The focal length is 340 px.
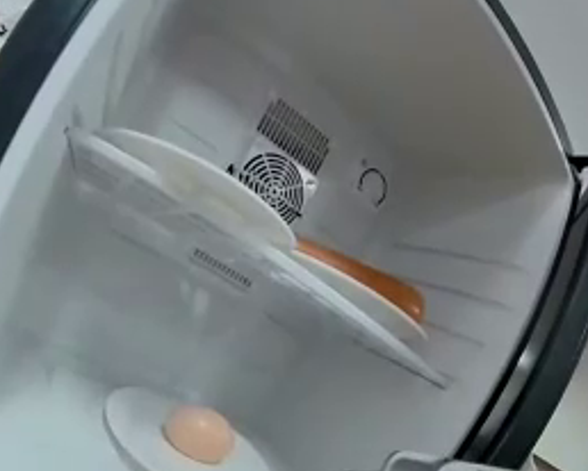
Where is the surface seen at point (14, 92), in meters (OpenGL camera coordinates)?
(-0.090, 0.058, -0.096)

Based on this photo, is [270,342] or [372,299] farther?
[270,342]

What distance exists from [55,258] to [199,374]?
7.93 inches

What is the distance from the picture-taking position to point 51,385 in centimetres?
19.7

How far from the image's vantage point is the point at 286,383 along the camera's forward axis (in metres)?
0.415

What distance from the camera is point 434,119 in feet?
1.222

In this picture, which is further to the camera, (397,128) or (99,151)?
(397,128)

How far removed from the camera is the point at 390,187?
47.5 cm

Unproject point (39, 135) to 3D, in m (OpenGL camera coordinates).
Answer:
(-0.084, 0.041, -0.102)

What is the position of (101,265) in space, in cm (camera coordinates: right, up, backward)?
(-17.8, -2.1, -29.1)

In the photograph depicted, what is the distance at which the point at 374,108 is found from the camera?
15.94 inches

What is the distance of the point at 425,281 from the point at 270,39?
294mm

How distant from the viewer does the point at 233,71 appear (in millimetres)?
358

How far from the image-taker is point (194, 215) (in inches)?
6.96

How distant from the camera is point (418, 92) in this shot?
34.9cm

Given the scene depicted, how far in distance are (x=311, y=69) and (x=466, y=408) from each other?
35.6 cm

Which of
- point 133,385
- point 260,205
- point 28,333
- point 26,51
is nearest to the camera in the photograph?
point 26,51

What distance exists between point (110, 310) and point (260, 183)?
0.200m

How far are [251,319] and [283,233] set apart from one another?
0.709 feet

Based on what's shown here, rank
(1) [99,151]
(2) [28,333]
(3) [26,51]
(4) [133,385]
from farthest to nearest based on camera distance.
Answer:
1. (4) [133,385]
2. (2) [28,333]
3. (1) [99,151]
4. (3) [26,51]

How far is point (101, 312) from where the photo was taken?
0.956 feet

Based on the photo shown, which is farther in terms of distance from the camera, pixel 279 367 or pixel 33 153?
pixel 279 367

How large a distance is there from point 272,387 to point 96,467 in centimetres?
27.6
